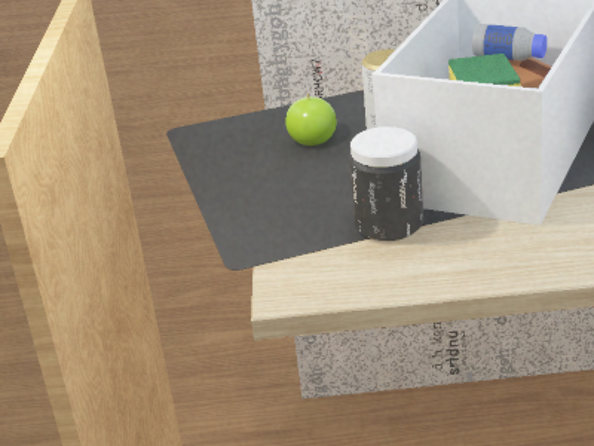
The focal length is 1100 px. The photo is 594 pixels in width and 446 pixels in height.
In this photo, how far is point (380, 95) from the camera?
50.27 inches

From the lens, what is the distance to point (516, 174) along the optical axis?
1250 millimetres

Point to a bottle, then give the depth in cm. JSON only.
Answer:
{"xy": [508, 42], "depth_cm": 139.7}

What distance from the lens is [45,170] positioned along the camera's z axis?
1.202 meters

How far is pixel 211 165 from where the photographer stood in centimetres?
148.3

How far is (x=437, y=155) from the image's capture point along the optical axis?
1.284m

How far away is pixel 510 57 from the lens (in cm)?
140.9

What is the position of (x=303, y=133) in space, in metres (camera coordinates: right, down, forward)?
(0.009, -0.120, 1.472)

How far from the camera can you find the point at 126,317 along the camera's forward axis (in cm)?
156.0

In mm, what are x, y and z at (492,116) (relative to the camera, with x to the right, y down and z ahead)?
(219, -119, 1226)

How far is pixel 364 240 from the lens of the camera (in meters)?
1.283

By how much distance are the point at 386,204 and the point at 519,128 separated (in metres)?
0.171
